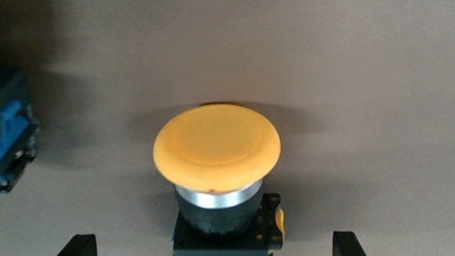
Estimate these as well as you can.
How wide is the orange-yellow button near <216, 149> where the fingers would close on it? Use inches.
1.5 inches

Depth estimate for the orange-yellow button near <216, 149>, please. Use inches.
5.0 inches

